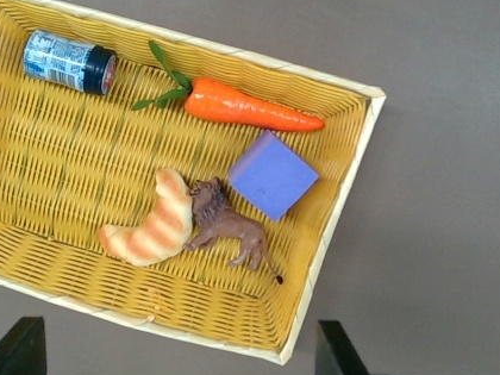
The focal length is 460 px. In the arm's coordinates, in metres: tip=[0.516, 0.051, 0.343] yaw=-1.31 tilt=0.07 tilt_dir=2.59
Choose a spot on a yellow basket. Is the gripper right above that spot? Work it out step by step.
Yellow basket: pixel (12, 185)
Spot straight below the gripper: (218, 167)
Error right in the picture ≈ -0.231 m
Error up in the picture ≈ -0.019 m
Picture right, in the arm's axes = (cos(yaw), sin(yaw)) = (cos(-1.31), sin(-1.31)) = (0.258, -0.966)
Picture up, in the arm's axes = (-sin(yaw), cos(yaw)) = (0.966, 0.258)
Move = error right * picture right + error up * picture up = -0.231 * (0.258, -0.966) + (-0.019) * (0.966, 0.258) = (-0.078, 0.218) m
Goal = tip + move = (0.516, 0.051) + (-0.078, 0.218) = (0.438, 0.269) m
Length of the move = sqrt((-0.078)^2 + 0.218^2) = 0.232 m
Lined up (within 0.02 m)? 0.232 >= 0.02, so no
